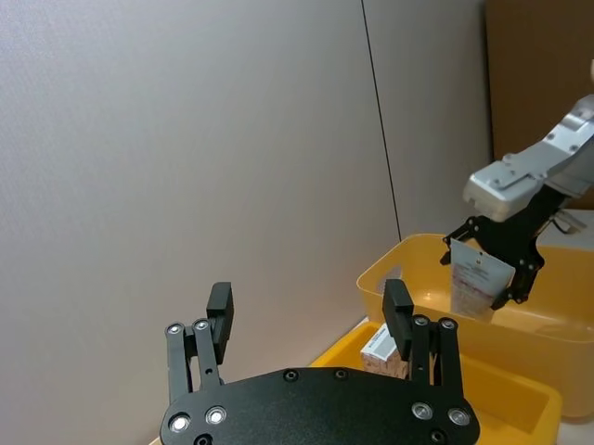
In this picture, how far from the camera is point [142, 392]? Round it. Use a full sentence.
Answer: In this image, the depth of point [142, 392] is roughly 40 cm.
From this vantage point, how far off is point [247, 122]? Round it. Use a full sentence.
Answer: Point [247, 122] sits 46 cm from the camera.
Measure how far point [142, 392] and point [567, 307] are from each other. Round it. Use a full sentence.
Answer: From point [142, 392] to point [567, 307] it is 57 cm.
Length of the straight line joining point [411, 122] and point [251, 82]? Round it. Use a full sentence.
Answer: The distance separating point [411, 122] and point [251, 82] is roughly 37 cm.
